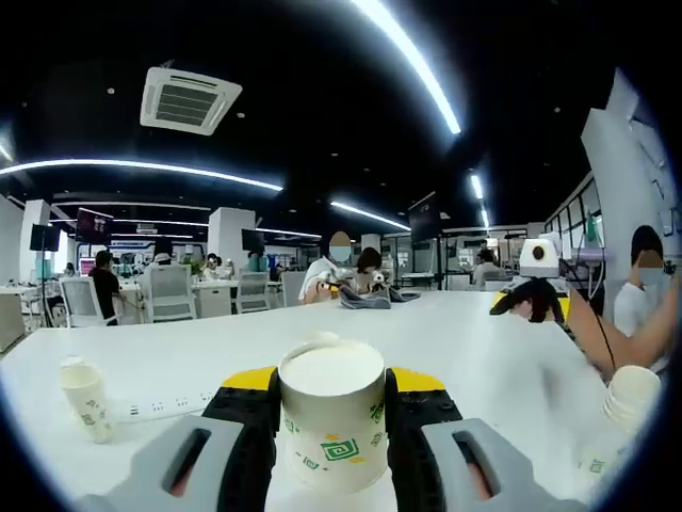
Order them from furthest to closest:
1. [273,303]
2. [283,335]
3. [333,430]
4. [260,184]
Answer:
[260,184] > [273,303] > [283,335] > [333,430]

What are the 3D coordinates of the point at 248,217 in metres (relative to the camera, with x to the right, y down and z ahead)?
(-2.348, -1.323, 5.454)

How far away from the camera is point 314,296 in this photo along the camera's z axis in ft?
4.450

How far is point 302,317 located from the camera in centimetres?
87.8

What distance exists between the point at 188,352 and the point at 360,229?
18.208 feet

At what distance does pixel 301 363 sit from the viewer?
0.330 feet

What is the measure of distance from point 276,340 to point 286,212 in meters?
5.483

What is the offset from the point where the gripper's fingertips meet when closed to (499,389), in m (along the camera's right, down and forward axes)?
(0.256, 0.142, 0.127)

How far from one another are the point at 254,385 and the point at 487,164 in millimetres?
4223

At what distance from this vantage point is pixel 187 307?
1.796m

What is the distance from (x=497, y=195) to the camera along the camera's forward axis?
4.065m

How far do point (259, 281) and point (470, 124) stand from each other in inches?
136.42

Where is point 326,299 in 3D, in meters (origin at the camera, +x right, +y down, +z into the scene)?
(-0.074, 0.185, 1.331)

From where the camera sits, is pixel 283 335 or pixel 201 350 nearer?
pixel 201 350

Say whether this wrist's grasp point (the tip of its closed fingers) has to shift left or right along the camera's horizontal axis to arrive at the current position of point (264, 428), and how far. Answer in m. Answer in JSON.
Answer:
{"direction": "left", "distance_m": 0.023}

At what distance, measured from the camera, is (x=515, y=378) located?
10.55 inches

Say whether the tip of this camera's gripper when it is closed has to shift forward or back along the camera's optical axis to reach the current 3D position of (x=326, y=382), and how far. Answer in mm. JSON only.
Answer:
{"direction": "back", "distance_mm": 39}

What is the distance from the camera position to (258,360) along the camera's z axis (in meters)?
0.433

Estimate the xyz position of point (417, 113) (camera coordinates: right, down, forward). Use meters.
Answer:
(0.914, -1.805, 2.077)

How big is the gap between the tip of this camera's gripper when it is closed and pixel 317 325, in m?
0.643

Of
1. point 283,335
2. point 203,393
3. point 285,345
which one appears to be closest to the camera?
point 203,393

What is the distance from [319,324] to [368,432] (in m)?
0.687

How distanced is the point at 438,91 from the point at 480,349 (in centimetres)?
224.5

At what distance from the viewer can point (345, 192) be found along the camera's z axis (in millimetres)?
4613

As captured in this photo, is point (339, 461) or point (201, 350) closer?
point (339, 461)

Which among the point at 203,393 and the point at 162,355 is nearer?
the point at 203,393

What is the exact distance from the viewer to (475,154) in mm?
2705
